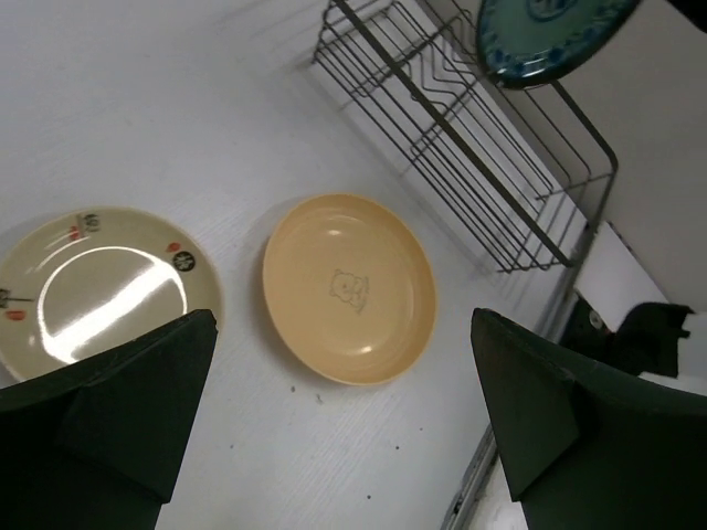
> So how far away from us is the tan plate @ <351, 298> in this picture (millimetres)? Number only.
444
